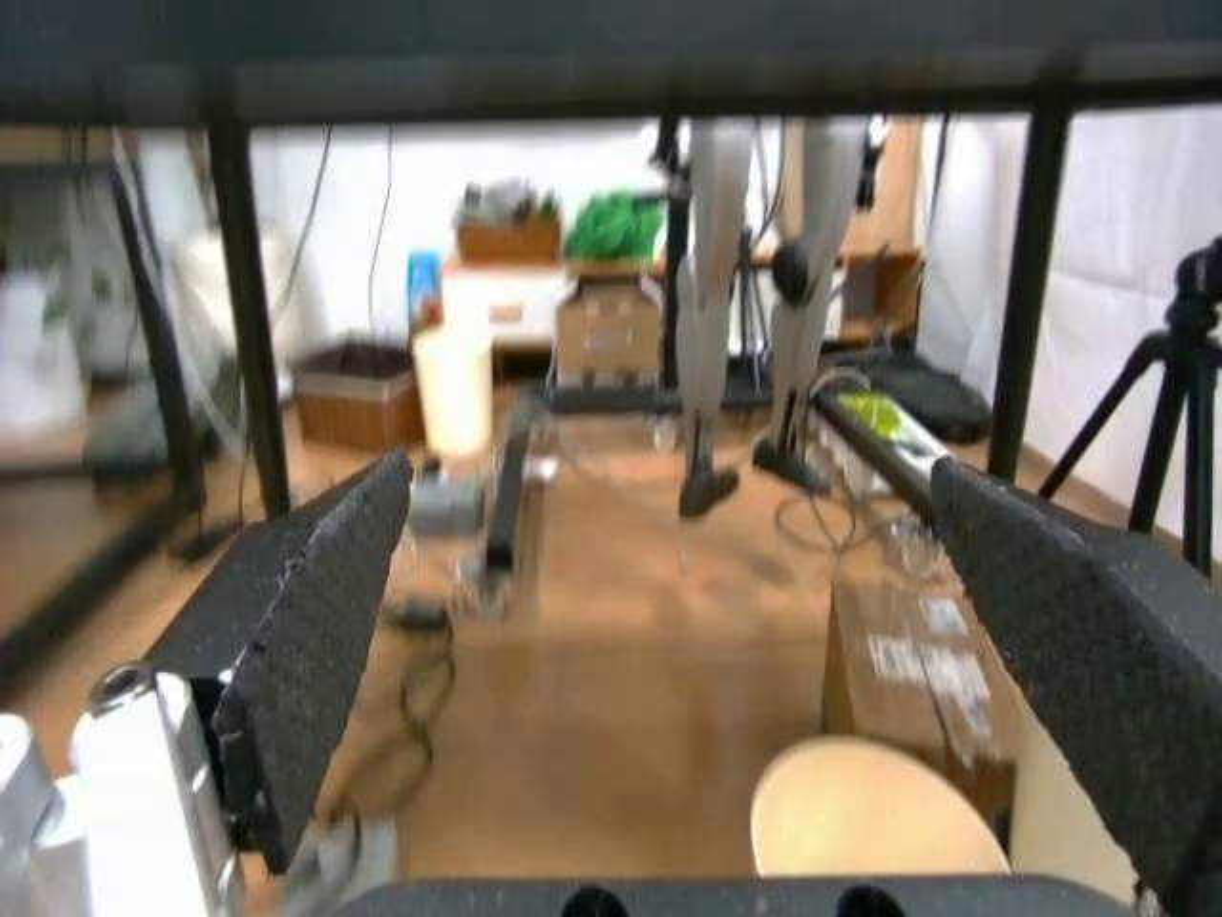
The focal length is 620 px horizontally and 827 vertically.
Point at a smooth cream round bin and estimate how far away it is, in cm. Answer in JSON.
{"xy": [846, 807], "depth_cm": 67.5}
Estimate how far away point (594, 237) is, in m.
2.244
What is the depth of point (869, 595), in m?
0.978
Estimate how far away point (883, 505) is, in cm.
168.3
